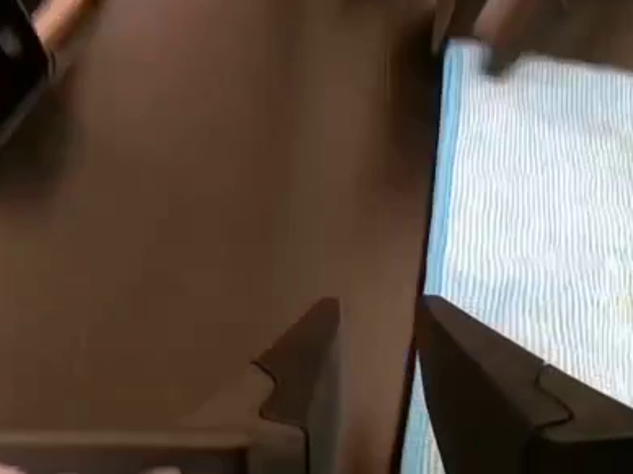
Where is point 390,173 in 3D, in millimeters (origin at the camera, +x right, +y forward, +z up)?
(27, 192, 23)

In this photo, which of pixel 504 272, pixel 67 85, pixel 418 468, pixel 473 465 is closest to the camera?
pixel 473 465

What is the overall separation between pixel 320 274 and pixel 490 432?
0.103 meters

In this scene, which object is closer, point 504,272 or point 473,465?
point 473,465

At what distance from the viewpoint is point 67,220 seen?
0.174 meters

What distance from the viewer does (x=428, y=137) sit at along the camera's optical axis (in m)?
0.203

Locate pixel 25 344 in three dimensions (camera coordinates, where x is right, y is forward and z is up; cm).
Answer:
(-8.3, 15.2, -3.1)

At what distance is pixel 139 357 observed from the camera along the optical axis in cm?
15.1

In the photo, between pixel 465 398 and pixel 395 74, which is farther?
pixel 395 74

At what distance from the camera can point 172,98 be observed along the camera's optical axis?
0.206m

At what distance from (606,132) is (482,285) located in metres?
0.095

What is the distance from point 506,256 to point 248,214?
0.088 metres

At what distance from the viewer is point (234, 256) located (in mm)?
170

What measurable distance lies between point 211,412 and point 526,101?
0.654 feet

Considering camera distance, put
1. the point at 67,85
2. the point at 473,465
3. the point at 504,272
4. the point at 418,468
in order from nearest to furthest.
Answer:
the point at 473,465 → the point at 418,468 → the point at 504,272 → the point at 67,85

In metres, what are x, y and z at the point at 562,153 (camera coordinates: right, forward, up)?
(0.095, 0.202, 0.032)

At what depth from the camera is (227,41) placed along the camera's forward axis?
0.226 metres

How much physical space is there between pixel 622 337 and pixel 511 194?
0.060 meters

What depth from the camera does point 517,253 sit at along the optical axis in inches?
6.96

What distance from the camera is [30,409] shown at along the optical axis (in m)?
0.142

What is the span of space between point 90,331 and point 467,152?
0.472 feet

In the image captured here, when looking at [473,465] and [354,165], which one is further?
[354,165]

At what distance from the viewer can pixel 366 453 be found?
141mm
